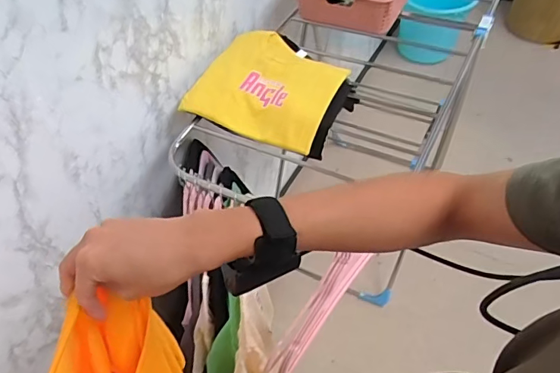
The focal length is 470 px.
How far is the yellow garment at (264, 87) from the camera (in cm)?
99.5
